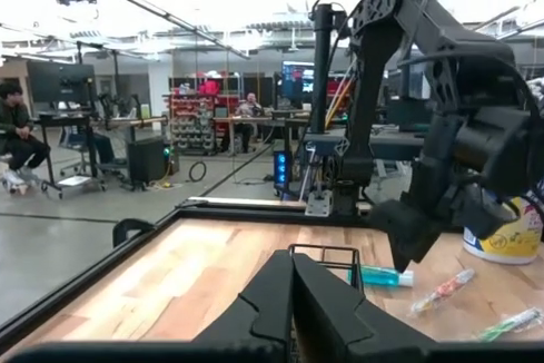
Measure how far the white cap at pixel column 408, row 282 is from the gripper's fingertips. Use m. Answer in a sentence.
Distance from the claw tips to the white cap at pixel column 408, row 282 is estimated at 0.437 m.
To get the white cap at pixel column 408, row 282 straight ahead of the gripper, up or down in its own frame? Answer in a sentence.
For pointing at the white cap at pixel column 408, row 282, the required vertical shift in the gripper's frame is down.
